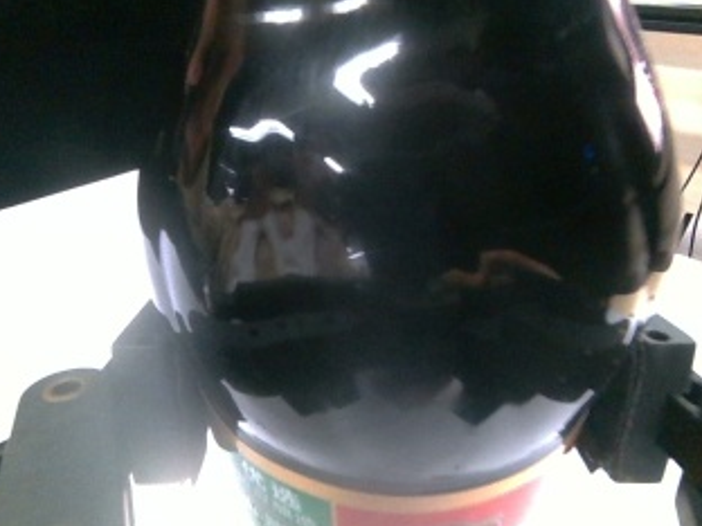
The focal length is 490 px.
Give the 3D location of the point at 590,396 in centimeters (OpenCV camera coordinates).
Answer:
(3.6, 2.0, 7.6)

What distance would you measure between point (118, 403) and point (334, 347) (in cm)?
3.8

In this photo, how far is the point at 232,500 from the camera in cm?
19.3

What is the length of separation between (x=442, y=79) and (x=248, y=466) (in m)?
0.067

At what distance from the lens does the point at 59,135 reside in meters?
0.439

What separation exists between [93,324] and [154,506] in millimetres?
133

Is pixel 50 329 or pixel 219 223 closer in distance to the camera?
pixel 219 223

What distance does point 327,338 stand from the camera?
6.2 cm

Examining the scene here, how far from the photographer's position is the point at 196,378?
8.2 cm

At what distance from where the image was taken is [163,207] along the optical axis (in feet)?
0.220

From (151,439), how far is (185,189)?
0.146 ft

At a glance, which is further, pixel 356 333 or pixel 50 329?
pixel 50 329

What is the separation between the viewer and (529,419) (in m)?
0.071

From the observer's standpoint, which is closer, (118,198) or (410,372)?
(410,372)

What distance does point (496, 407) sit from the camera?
0.068 metres

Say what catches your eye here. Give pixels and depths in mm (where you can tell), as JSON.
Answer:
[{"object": "label", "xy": [329, 502], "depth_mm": 79}, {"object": "glass", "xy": [419, 160]}]

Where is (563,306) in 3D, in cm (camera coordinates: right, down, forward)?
(2.7, 0.6, 6.3)

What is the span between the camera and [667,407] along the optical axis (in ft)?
0.268
